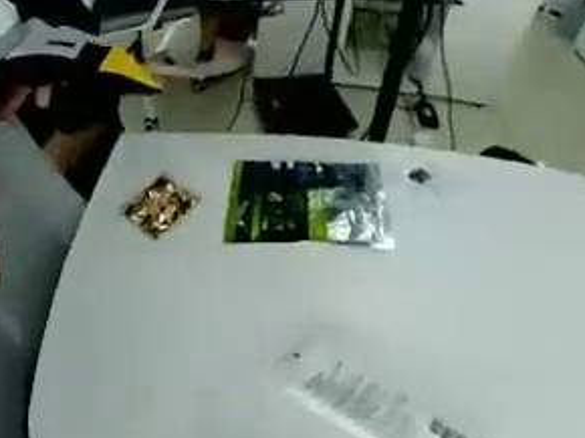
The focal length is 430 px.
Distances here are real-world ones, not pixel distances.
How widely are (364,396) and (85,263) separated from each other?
0.279 metres

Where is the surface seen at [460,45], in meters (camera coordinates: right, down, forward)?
(0.722, -0.835, 1.767)

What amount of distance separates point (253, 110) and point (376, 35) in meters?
0.967

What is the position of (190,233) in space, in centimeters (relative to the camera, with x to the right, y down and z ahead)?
(-9.7, 1.1, 39.7)

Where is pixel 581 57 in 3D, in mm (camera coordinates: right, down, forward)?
(2282, -1483, 2812)

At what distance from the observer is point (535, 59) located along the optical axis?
2600 mm

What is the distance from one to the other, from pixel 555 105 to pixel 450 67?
2.808 feet

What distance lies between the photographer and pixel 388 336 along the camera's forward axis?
1.086 ft

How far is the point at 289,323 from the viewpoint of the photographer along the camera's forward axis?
337 millimetres

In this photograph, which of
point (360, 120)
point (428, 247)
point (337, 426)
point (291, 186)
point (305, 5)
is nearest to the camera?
point (337, 426)

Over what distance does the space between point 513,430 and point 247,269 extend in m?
0.261

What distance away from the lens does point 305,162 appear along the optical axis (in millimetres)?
466

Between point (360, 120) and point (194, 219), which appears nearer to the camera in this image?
point (194, 219)

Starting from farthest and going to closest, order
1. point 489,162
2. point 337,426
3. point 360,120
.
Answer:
1. point 360,120
2. point 489,162
3. point 337,426

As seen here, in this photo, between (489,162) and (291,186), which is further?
(489,162)

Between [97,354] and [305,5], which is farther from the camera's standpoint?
[305,5]

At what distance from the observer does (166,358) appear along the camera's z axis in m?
0.314

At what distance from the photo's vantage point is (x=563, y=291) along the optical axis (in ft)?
1.197

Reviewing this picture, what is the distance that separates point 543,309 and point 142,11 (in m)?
1.578

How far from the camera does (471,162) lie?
0.494 metres

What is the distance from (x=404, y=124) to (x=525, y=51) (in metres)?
1.673

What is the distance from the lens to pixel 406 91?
1.985 m

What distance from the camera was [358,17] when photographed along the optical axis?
2258 mm
